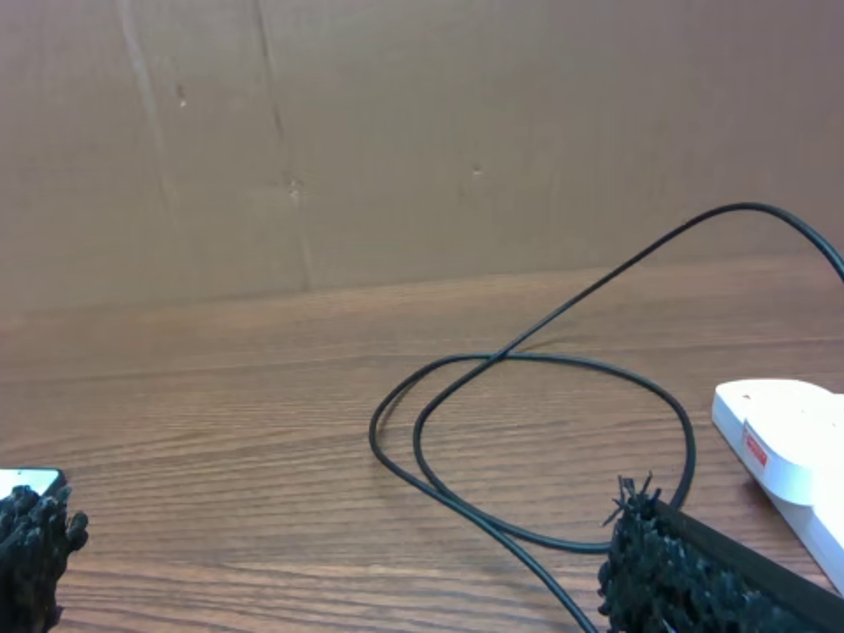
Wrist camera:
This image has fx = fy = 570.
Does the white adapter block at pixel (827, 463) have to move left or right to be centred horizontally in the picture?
left
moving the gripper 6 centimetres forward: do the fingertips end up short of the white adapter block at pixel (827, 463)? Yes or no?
yes
